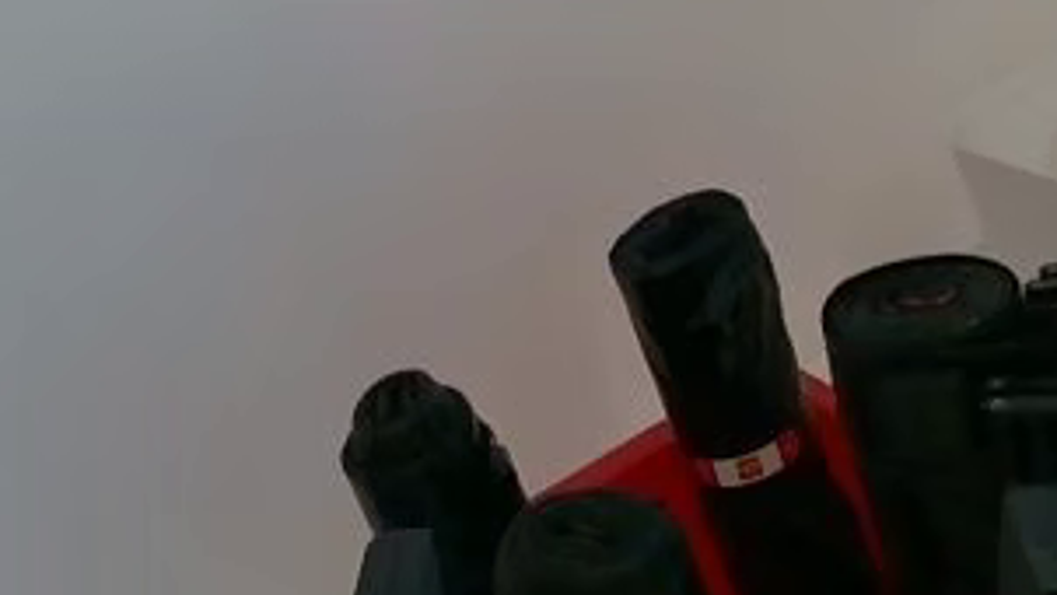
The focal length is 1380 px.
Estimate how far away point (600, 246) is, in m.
0.571
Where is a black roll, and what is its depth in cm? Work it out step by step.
Pixel: (694, 271)
Endpoints: (689, 453), (803, 410)
Size in the image = sqrt((803 - 689)^2 + (453 - 410)^2) = 122 px
Real size ≈ 3.7 cm
Depth = focal length * real size / size in the image = 1380 * 3.7 / 122 = 41.9 cm
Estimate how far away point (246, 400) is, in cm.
50.9
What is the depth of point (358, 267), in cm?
52.1
